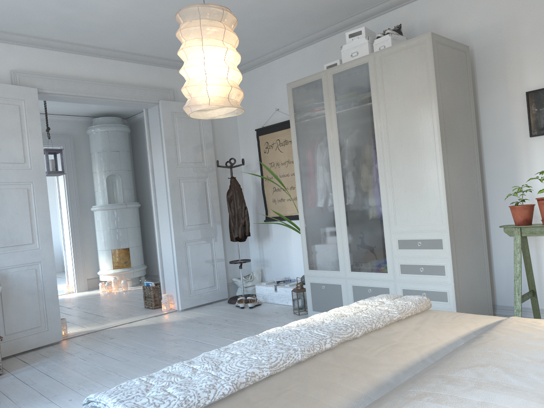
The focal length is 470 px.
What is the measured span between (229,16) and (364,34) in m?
1.83

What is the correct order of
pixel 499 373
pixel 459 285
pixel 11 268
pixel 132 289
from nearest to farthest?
pixel 499 373 < pixel 459 285 < pixel 11 268 < pixel 132 289

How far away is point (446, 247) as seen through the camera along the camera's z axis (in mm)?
3342

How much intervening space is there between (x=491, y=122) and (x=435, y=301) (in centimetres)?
151

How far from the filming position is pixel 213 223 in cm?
558

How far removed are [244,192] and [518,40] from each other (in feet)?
11.4

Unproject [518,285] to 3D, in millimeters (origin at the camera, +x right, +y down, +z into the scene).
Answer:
(1653, 489, 3163)

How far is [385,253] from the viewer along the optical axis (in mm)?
6365

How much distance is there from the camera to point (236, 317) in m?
4.67

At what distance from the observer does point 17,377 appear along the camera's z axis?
11.3ft

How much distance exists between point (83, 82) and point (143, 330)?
250cm

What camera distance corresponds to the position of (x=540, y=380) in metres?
1.06

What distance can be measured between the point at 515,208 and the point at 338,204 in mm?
1357

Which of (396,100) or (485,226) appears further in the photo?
(485,226)

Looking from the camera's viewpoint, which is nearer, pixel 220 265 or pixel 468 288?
pixel 468 288

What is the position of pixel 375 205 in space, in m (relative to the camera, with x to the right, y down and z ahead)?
(1.35, -0.09, 6.11)

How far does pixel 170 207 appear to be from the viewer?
17.1 feet

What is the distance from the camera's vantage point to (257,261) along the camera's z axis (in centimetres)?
596

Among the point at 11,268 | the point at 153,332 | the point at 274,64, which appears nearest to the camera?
the point at 11,268

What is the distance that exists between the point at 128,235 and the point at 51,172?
199 cm

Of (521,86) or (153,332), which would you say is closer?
(521,86)

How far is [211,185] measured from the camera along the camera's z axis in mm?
5593

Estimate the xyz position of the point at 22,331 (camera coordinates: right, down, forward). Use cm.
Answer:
(-216, 103, 408)
